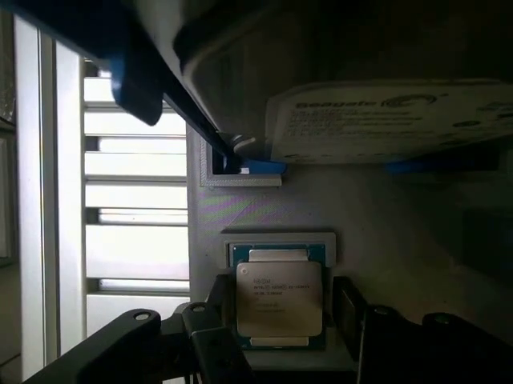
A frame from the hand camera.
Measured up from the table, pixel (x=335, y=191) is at 0.000 metres.
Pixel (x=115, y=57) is 0.135 metres above the table.
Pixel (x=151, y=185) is 0.000 metres above the table.
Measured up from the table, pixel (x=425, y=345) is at 0.077 metres.
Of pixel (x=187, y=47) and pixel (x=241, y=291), pixel (x=241, y=291) is lower.
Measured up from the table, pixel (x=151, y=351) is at 0.079 metres.
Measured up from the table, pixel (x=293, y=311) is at 0.018 metres.
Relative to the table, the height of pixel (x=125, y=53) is 0.135 metres.
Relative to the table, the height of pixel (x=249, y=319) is 0.019 metres.
